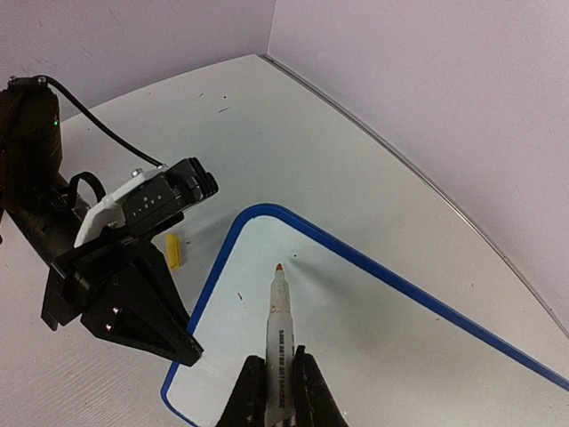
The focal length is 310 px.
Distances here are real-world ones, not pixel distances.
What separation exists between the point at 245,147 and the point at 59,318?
360 millimetres

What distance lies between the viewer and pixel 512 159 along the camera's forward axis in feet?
1.224

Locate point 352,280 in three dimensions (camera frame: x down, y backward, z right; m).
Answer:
(0.033, -0.147, 0.037)

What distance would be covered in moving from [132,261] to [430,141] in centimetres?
49.4

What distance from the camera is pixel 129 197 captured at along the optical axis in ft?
0.506

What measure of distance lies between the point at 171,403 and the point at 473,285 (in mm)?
417

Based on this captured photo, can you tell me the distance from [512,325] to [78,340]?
22.60 inches

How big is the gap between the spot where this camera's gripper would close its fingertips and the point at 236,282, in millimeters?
78

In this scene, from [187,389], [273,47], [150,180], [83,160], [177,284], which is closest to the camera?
[150,180]

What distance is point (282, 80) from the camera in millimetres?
589

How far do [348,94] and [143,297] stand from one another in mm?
542

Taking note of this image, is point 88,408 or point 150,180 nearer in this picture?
point 150,180

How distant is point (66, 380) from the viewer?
8.94 inches

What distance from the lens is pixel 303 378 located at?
7.6cm

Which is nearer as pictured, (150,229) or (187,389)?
(150,229)

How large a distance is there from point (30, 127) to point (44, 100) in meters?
0.021

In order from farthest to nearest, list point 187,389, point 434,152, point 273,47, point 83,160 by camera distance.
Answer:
point 273,47 → point 434,152 → point 83,160 → point 187,389

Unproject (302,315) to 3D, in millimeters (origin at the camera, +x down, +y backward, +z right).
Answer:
(55, -159, 13)

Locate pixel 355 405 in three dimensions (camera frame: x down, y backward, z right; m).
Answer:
(0.119, -0.162, 0.048)

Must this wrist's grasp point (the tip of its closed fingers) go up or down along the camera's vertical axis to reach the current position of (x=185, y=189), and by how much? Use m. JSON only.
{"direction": "up", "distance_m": 0.064}

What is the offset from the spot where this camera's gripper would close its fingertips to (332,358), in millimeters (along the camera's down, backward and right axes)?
(31, -65, 29)

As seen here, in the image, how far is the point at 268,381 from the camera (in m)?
0.077

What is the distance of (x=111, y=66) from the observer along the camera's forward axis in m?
0.447

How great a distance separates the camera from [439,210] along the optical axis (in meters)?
0.453

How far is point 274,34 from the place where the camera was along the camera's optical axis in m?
0.634

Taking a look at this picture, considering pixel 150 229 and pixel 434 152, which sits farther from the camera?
pixel 434 152

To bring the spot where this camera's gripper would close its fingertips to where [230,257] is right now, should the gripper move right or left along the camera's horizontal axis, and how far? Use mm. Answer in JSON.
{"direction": "left", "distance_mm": 28}
